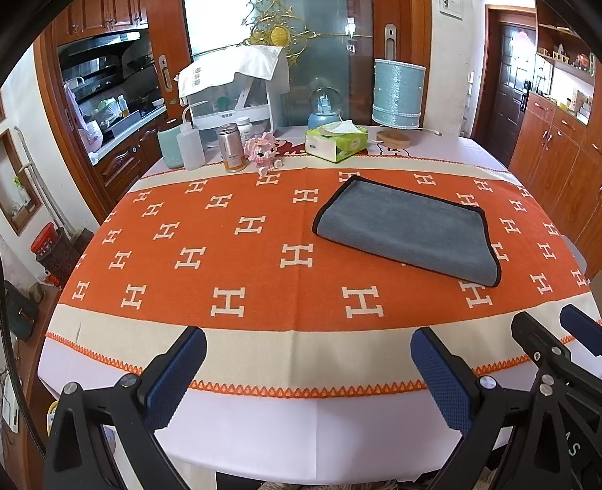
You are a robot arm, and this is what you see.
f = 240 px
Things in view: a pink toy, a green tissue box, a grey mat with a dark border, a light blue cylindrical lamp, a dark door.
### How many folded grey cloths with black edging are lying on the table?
Just one

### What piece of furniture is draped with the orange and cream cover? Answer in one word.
Table

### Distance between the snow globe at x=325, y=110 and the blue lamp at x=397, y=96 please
around 20.8 cm

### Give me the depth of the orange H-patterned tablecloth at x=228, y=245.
around 38.0 cm

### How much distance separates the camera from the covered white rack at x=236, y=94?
around 58.5 cm

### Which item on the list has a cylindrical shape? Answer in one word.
Lamp

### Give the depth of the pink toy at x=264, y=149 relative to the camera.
around 49.8 cm

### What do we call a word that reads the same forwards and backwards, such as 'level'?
A word that reads the same in both directions is called a palindrome.

